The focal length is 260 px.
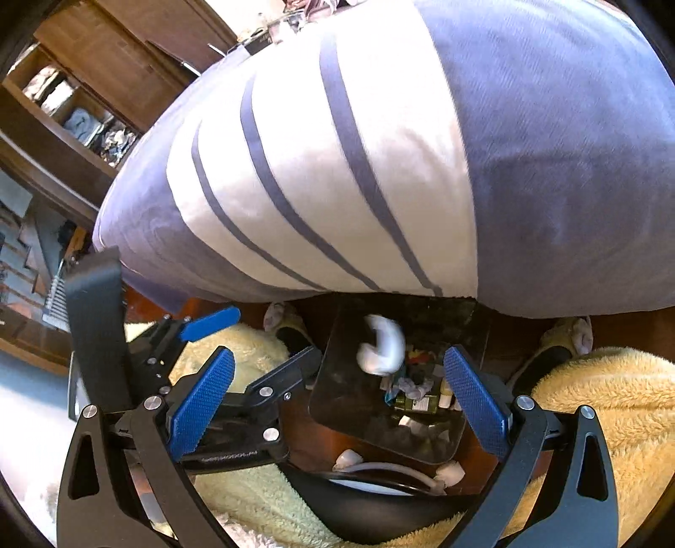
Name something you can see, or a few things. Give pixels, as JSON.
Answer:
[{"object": "crumpled white tissue", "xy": [382, 346]}, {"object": "open black bin", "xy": [342, 392]}]

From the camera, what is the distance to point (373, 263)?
0.608 ft

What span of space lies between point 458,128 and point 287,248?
0.136m

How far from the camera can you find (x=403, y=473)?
1.111 ft

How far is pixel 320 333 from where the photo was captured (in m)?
0.591

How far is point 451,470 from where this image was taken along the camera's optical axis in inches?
13.18

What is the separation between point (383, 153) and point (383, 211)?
3.2 cm

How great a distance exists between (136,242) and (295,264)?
0.742 ft

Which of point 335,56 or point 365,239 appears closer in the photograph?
point 335,56

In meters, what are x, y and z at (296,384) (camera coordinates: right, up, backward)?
(-0.022, -0.058, -0.132)

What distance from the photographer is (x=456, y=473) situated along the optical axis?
328 millimetres

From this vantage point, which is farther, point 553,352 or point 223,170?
point 553,352

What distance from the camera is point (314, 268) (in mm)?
208

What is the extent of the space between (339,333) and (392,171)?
0.275 meters

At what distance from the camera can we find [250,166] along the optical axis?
130mm

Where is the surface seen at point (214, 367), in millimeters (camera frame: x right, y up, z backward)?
(-49, -36, -92)

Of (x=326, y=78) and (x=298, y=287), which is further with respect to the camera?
(x=298, y=287)

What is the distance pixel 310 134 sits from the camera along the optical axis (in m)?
0.108
